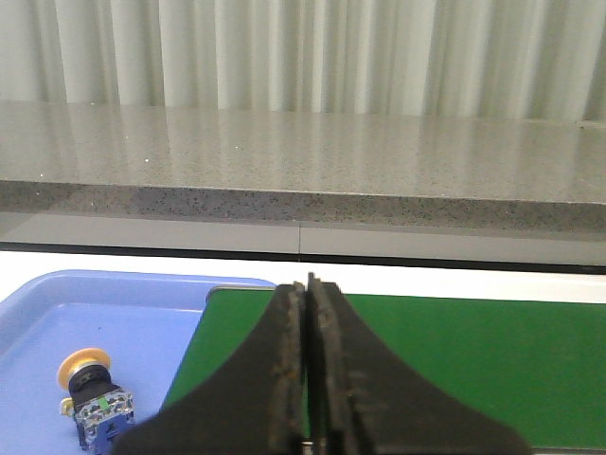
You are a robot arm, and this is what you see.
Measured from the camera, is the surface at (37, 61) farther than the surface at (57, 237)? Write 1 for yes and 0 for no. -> 1
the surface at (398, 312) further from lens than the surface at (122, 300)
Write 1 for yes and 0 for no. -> 0
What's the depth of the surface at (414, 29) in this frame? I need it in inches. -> I'd say 39.2 inches.
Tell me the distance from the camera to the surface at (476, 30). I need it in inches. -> Roughly 38.5 inches.
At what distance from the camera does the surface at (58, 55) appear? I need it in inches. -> It's about 41.7 inches away.
